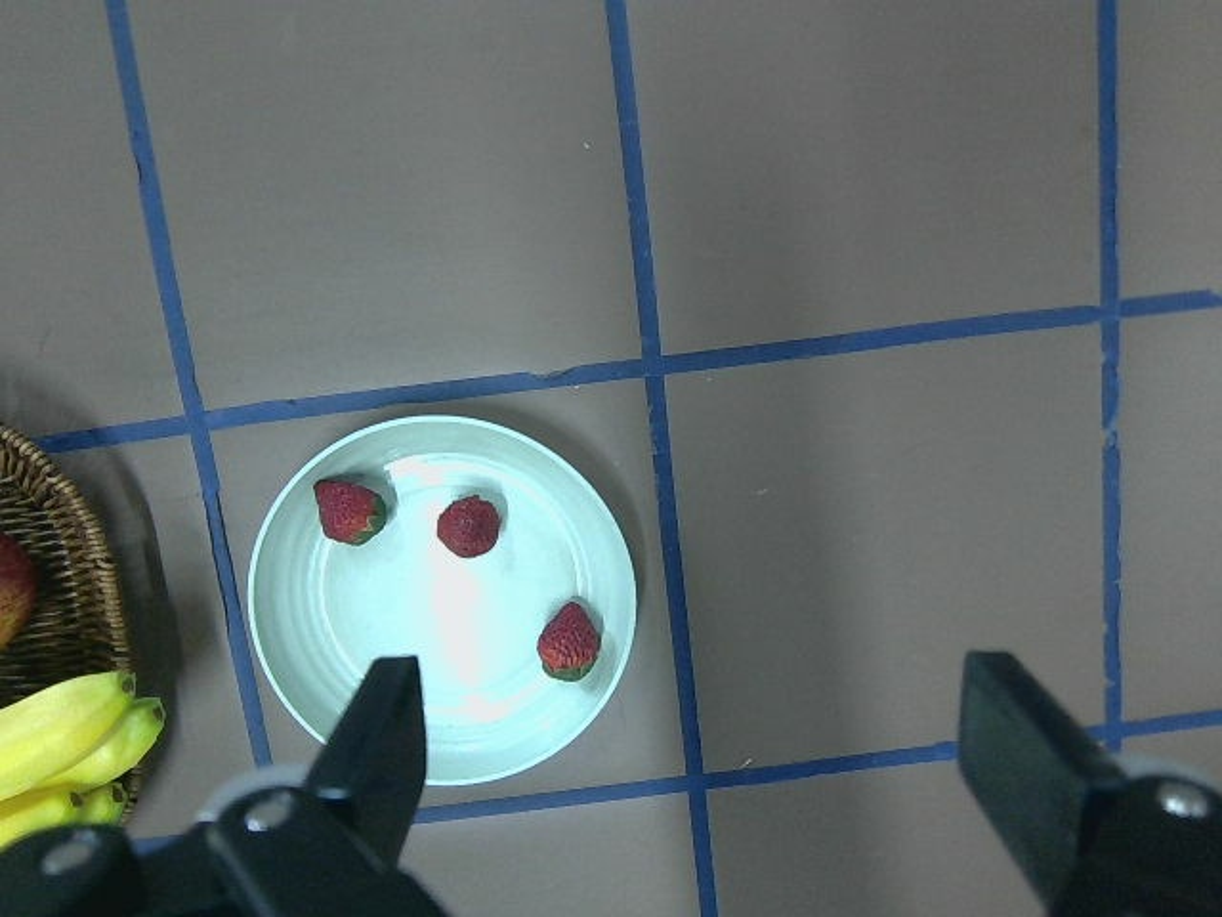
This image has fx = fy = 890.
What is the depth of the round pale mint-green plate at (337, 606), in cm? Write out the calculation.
Physical size: about 19.7 cm
Edges: (264, 525), (623, 666)
Size in pixels = sqrt((623 - 264)^2 + (666 - 525)^2) = 386 px
Depth = focal length * physical size / size in pixels = 890 * 19.7 / 386 = 45.4 cm
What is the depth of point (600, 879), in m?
0.516
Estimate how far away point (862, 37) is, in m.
0.436
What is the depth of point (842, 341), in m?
0.462
